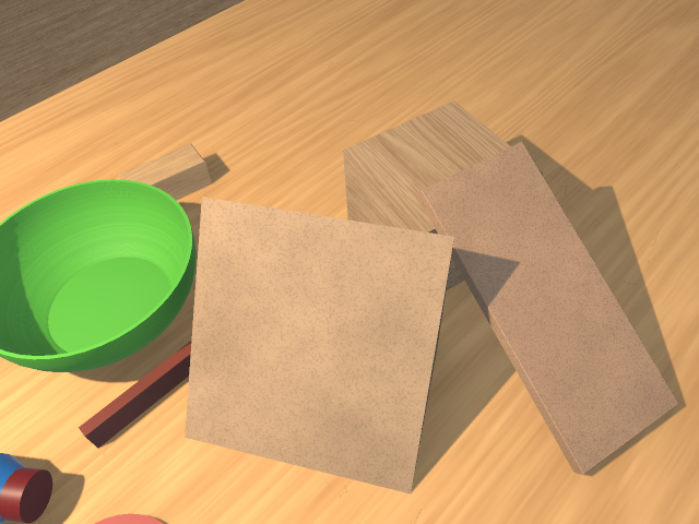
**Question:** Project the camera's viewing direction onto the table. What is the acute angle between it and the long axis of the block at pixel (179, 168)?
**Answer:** Approximately 60°.

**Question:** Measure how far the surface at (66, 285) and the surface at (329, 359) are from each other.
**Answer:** Approximately 9.7 inches.

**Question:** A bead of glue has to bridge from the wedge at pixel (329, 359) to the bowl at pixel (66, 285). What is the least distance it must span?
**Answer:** Approximately 0.8 inches.

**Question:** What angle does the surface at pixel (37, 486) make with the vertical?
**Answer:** Approximately 0°.

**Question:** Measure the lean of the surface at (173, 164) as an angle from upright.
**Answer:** Approximately 90°.

